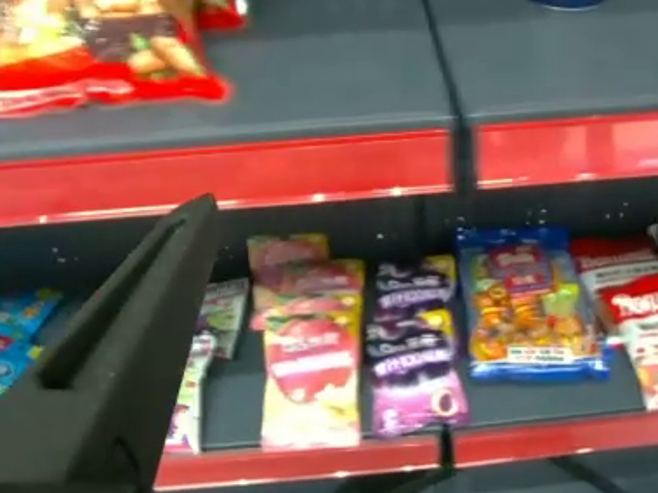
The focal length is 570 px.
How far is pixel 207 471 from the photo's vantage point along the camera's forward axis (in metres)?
0.686

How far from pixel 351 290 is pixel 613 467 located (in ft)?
1.941

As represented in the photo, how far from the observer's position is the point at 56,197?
0.392 metres

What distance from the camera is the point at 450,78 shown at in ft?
1.326

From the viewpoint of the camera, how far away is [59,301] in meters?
0.844

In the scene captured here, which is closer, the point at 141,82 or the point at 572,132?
the point at 572,132

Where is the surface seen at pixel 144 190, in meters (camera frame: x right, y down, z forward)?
(-0.115, -0.036, 0.384)

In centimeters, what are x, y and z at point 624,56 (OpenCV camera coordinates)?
(21.3, -13.8, 39.4)

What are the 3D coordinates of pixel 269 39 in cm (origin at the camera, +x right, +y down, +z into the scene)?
(-4.7, -16.8, 47.6)

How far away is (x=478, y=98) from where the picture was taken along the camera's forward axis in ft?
1.232

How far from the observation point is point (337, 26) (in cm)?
48.1

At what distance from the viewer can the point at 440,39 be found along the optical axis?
17.66 inches

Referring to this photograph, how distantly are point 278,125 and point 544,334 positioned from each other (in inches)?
18.18

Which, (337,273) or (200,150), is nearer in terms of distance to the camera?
(200,150)

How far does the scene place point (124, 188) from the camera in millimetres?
384

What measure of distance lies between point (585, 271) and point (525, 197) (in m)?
0.132

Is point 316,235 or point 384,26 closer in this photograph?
point 384,26

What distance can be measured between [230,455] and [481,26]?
1.717 ft

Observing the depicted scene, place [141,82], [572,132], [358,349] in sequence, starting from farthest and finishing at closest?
[358,349]
[141,82]
[572,132]

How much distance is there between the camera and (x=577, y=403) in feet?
2.106

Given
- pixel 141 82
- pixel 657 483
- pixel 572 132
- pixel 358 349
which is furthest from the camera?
pixel 657 483

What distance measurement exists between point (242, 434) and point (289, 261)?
0.237 m

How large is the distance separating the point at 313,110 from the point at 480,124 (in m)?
0.110
